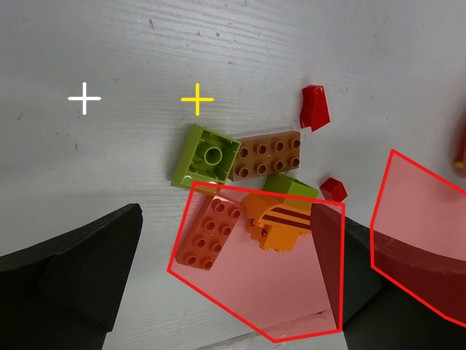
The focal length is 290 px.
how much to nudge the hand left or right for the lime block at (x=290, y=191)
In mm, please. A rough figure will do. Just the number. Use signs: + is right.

+50

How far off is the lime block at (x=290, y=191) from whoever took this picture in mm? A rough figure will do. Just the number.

223

